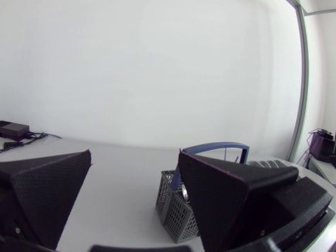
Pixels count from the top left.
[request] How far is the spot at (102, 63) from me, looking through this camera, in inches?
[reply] 26.5
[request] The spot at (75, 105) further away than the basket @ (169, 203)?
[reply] Yes
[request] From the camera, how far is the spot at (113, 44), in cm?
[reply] 66.2
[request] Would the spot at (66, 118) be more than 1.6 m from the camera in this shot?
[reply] No
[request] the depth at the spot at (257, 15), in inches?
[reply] 31.7
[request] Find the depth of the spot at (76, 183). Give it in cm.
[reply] 7.6
